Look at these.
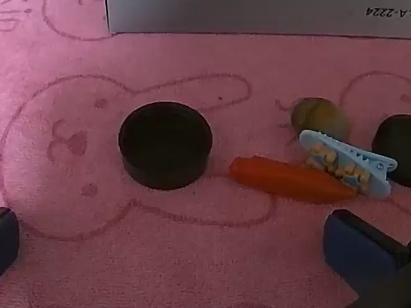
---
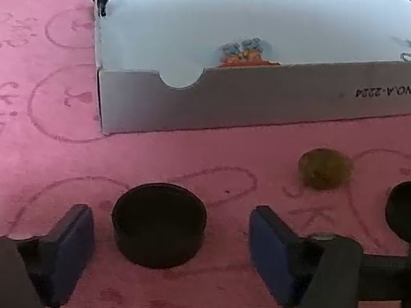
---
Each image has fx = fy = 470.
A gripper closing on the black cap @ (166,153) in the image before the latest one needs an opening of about 1.3 inches.
